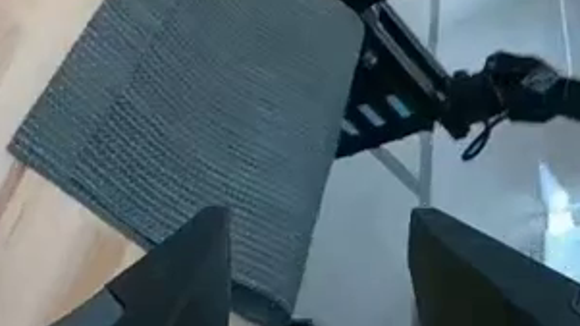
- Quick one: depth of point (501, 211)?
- Roughly 3.094 meters from the viewpoint.
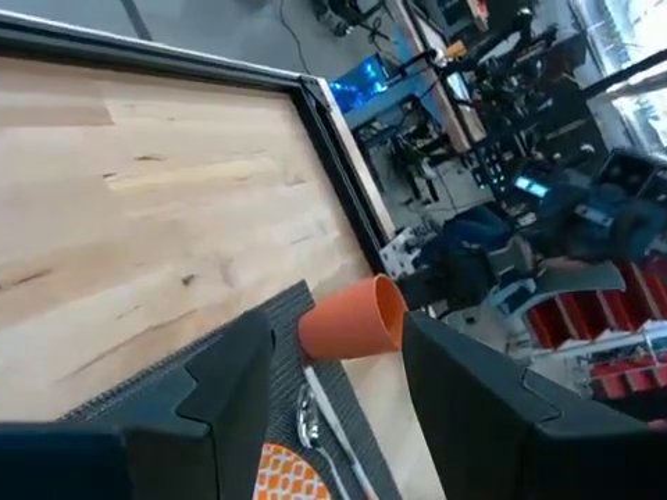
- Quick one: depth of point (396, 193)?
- Roughly 3.488 meters from the viewpoint.
